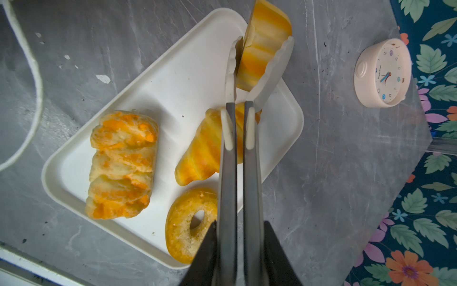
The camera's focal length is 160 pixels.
Q1. What's the real length of the croissant at (124,136), longest dimension?
A1. about 10.6 cm

Q2. Let me know the depth of the tray at (178,87).
A2. about 21.2 cm

Q3. Please determine how far apart the croissant at (124,136) and the tray at (178,87) are.
A3. about 8.7 cm

